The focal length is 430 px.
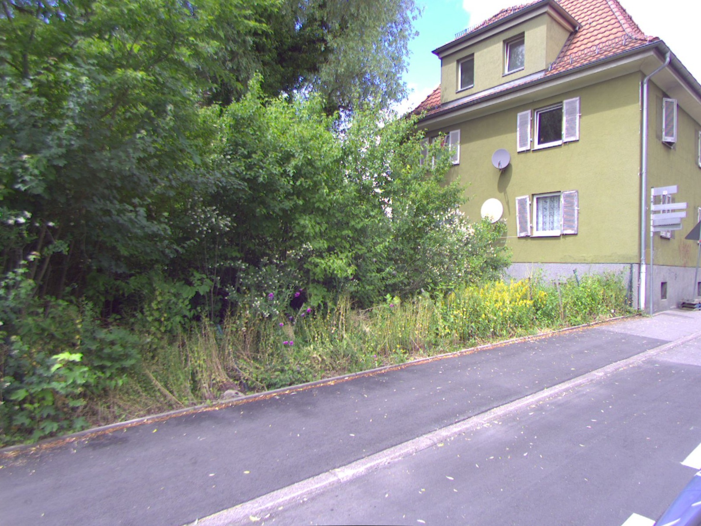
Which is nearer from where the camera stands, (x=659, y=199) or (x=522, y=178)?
(x=659, y=199)

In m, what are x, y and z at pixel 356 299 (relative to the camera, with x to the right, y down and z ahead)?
(0.11, 0.60, 7.55)

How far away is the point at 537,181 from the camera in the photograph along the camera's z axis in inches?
549

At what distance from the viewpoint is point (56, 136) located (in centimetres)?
398

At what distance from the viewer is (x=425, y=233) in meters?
8.70

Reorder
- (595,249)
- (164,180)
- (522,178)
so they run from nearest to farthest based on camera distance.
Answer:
(164,180), (595,249), (522,178)

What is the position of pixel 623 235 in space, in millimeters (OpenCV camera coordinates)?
(7638, -744, 11974)

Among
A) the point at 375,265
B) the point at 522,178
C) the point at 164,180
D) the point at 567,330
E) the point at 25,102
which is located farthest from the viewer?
the point at 522,178

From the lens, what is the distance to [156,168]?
4.94m

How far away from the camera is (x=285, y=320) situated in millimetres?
6532

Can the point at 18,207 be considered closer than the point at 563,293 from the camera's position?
Yes

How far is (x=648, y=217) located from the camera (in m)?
12.0

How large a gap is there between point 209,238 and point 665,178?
1344cm

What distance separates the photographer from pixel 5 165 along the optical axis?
3.44 metres

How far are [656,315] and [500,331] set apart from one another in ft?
20.8

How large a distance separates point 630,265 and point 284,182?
9739mm

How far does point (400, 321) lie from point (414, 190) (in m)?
3.28

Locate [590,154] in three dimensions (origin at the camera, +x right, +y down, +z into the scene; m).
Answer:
(7.11, -3.10, 12.70)

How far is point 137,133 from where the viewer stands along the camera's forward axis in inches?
162

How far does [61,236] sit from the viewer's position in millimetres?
4448

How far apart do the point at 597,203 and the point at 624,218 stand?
0.86 m

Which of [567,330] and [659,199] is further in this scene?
[659,199]

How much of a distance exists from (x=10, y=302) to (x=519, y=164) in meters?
14.2
